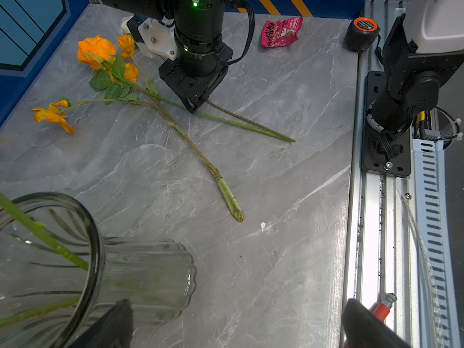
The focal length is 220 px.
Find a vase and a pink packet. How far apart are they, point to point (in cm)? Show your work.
Vase: at (16, 297), depth ≈ 15.0 cm
Pink packet: at (279, 34), depth ≈ 45.7 cm
Offset across the image ≈ 44.2 cm
Depth offset = 45.7 - 15.0 = 30.7 cm
Straight-line distance = √(offset across the image² + depth offset²) = √(44.2² + 30.7²) = 53.8 cm
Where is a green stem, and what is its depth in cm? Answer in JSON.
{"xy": [8, 206], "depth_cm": 13.6}
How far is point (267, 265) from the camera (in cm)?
31.7
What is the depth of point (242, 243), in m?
0.33
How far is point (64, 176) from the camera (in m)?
0.41
